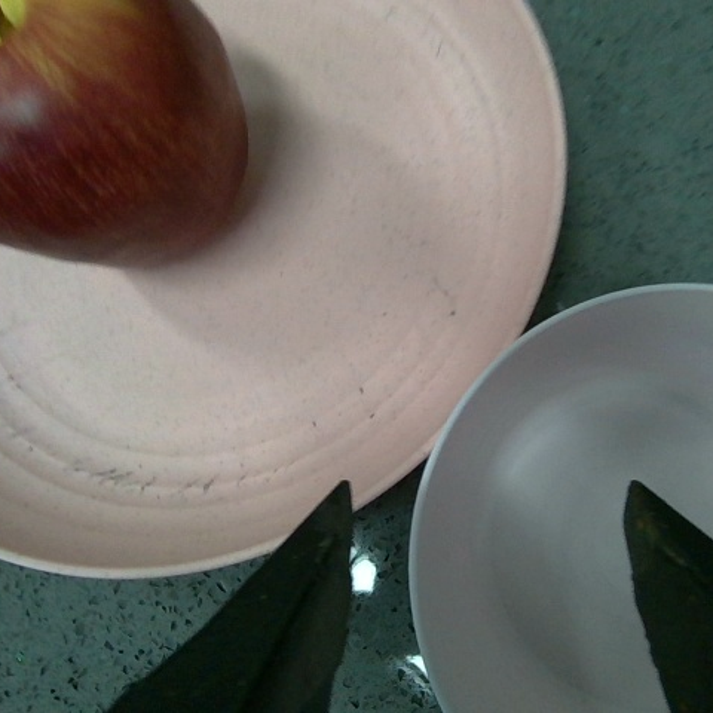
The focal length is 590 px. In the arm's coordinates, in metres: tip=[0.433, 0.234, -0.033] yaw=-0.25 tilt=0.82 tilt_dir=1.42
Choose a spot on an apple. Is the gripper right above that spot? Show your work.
Apple: pixel (88, 134)
Going straight down, the gripper lands at: (480, 513)
Offset right in the image: about -0.080 m
Offset up in the image: about 0.072 m
Image right, in the arm's axes = (cos(yaw), sin(yaw)) = (cos(-0.25), sin(-0.25)) = (0.969, -0.247)
Image up, in the arm's axes = (-sin(yaw), cos(yaw)) = (0.247, 0.969)
Move = offset right * image right + offset up * image up = -0.080 * (0.969, -0.247) + 0.072 * (0.247, 0.969) = (-0.060, 0.090) m
New position = tip + move = (0.433, 0.234) + (-0.060, 0.090) = (0.373, 0.324) m
Length of the move = sqrt((-0.060)^2 + 0.090^2) = 0.108 m
Lined up (within 0.02 m)? 0.108 >= 0.02, so no
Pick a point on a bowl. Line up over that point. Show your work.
Bowl: pixel (623, 431)
Going straight down, the gripper lands at: (480, 513)
Offset right in the image: about 0.040 m
Offset up in the image: about 0.023 m
Image right, in the arm's axes = (cos(yaw), sin(yaw)) = (cos(-0.25), sin(-0.25)) = (0.969, -0.247)
Image up, in the arm's axes = (-sin(yaw), cos(yaw)) = (0.247, 0.969)
Move = offset right * image right + offset up * image up = 0.040 * (0.969, -0.247) + 0.023 * (0.247, 0.969) = (0.044, 0.012) m
New position = tip + move = (0.433, 0.234) + (0.044, 0.012) = (0.477, 0.246) m
Length of the move = sqrt(0.044^2 + 0.012^2) = 0.046 m
Lined up to begin with (within 0.02 m)? 0.046 >= 0.02, so no
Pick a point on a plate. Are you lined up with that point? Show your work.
Plate: pixel (326, 297)
Going straight down, the gripper lands at: (480, 513)
Offset right in the image: about -0.046 m
Offset up in the image: about 0.064 m
Image right, in the arm's axes = (cos(yaw), sin(yaw)) = (cos(-0.25), sin(-0.25)) = (0.969, -0.247)
Image up, in the arm's axes = (-sin(yaw), cos(yaw)) = (0.247, 0.969)
Move = offset right * image right + offset up * image up = -0.046 * (0.969, -0.247) + 0.064 * (0.247, 0.969) = (-0.029, 0.073) m
New position = tip + move = (0.433, 0.234) + (-0.029, 0.073) = (0.404, 0.307) m
Length of the move = sqrt((-0.029)^2 + 0.073^2) = 0.079 m
Lined up (within 0.02 m)? 0.079 >= 0.02, so no
